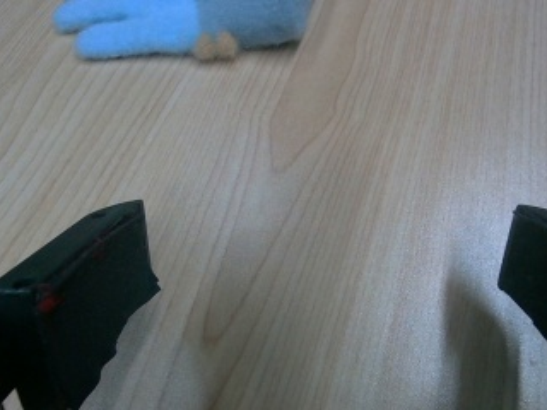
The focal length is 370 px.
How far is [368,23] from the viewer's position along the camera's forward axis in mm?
161

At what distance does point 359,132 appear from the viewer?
0.134 metres

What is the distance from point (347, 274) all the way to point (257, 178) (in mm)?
45

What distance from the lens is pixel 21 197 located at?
0.460ft

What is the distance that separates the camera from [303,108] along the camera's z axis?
0.468 ft

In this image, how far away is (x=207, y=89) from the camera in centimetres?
15.4

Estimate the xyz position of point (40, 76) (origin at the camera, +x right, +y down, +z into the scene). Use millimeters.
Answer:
(-106, -59, 173)

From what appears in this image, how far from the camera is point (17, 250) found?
12.9 centimetres

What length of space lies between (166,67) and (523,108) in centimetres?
14.4

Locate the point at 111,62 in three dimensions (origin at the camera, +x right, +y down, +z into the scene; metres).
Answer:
(-0.073, -0.065, 0.170)

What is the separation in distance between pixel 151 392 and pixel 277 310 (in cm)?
4.0

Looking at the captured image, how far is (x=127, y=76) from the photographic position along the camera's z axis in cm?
16.5

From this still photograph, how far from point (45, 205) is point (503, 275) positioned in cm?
14.7

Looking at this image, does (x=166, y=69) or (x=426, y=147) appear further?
(x=166, y=69)

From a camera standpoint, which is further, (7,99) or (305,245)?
(7,99)

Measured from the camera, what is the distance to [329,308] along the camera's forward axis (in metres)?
0.106

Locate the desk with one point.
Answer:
(373, 171)

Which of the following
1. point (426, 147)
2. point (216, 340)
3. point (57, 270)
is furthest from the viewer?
point (426, 147)
